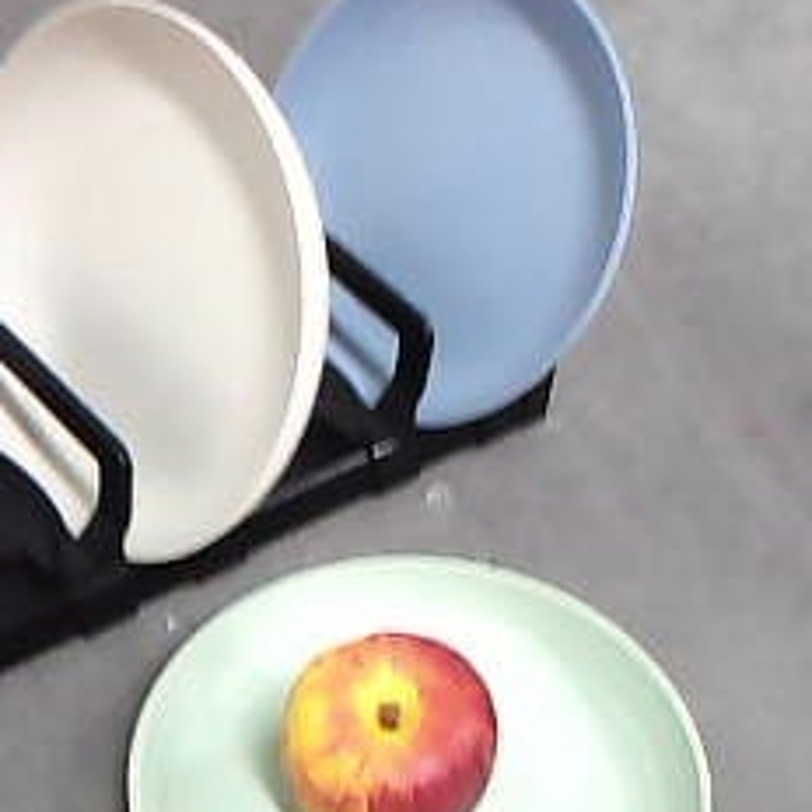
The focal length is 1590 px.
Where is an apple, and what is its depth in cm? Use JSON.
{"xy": [386, 715], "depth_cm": 51.3}
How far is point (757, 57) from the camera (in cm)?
97.1
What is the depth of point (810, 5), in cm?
102.9
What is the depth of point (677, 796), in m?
0.57
